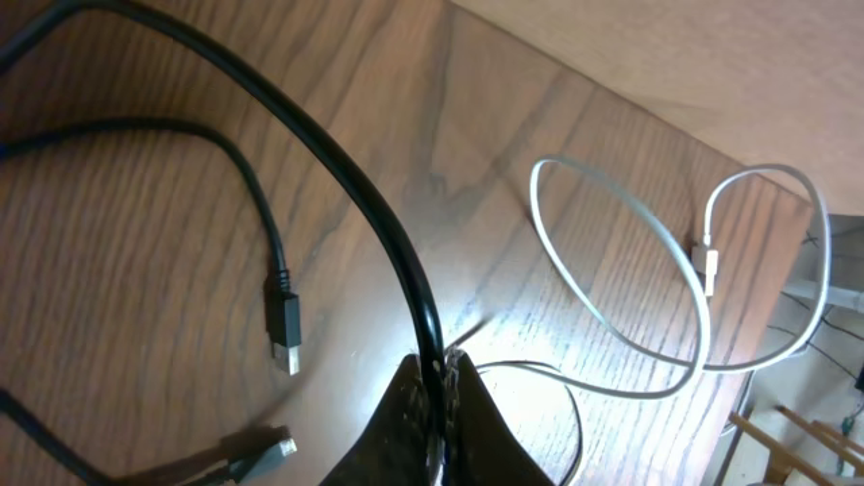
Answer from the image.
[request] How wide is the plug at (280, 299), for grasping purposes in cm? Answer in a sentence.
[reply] It measures about 1.5 cm.
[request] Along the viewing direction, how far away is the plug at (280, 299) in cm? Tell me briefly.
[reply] 18.1 cm, roughly.
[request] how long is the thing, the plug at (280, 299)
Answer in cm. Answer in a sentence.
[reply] My estimate is 4.4 cm.
